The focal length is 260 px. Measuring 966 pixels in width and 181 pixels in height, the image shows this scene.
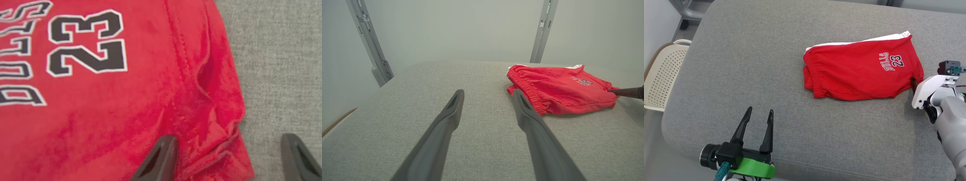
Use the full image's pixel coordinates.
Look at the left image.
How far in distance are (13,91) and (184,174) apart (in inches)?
2.92

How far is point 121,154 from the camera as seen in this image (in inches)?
3.95

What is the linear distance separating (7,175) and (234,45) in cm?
10.1

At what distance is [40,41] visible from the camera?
5.04 inches

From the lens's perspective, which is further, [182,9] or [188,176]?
[182,9]

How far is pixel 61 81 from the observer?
0.381 feet

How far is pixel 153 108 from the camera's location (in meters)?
0.107

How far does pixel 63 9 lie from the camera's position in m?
0.137

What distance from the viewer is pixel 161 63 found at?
0.116 metres

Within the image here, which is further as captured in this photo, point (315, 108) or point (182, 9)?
point (182, 9)

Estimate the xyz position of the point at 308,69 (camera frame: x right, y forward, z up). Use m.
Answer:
(0.062, 0.104, 0.010)

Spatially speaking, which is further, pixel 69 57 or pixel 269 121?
pixel 69 57

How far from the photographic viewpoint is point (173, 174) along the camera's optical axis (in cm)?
9.2

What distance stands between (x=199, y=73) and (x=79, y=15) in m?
0.063

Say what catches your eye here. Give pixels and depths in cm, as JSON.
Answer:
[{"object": "red cloth", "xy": [38, 142], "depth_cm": 10.3}]

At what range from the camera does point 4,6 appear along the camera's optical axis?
143 millimetres

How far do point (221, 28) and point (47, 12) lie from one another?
3.15 inches

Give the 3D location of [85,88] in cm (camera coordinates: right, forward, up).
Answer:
(-2.9, 11.3, 0.0)
